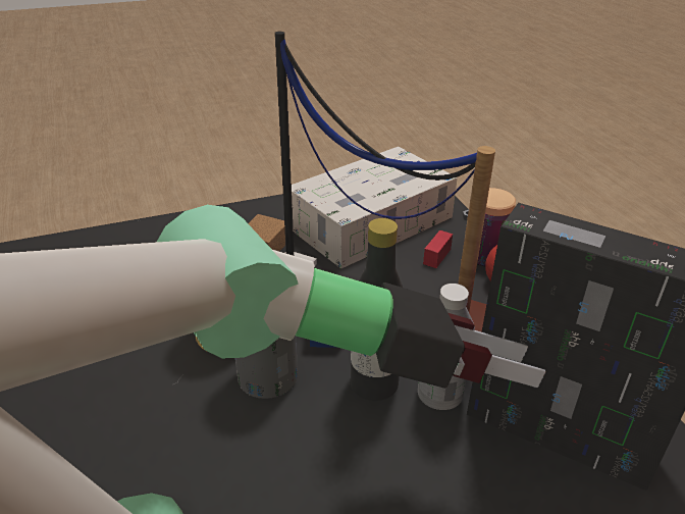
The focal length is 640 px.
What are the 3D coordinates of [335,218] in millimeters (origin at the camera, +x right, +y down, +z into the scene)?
(-10, -57, 955)

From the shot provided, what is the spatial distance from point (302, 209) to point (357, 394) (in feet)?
1.14

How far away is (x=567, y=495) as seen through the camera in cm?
66.9

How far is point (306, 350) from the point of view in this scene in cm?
84.1

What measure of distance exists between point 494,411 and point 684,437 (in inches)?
8.72

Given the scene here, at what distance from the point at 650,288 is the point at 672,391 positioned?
114 millimetres

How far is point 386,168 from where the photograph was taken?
1.08m

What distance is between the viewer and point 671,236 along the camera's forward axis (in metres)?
2.25

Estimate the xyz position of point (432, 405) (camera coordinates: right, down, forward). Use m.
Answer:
(0.107, 0.176, 0.761)

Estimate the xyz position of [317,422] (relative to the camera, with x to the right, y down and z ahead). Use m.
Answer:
(-0.029, 0.192, 0.744)

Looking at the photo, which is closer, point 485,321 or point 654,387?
point 654,387

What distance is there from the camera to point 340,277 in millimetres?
570

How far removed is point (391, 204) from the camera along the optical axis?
991 mm

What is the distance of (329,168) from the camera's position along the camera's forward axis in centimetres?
262.5

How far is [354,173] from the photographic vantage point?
1069mm

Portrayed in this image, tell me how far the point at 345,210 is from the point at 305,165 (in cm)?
170.5

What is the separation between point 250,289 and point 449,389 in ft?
1.07

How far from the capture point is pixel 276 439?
0.72 meters

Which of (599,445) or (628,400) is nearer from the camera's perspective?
(628,400)

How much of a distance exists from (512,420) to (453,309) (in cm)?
15.1
